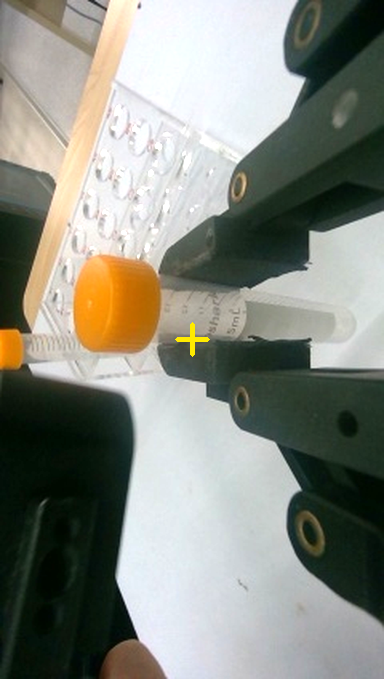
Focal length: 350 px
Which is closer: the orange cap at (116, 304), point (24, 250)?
The orange cap at (116, 304)

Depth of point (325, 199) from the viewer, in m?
About 0.071 meters

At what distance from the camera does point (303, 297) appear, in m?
About 0.189 meters

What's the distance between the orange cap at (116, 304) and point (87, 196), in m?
About 0.178 meters

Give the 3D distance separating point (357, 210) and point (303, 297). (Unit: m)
About 0.120 meters

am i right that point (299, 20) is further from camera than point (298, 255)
No

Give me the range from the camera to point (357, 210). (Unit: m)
About 0.072 meters

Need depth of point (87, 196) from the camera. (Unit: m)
About 0.213 meters

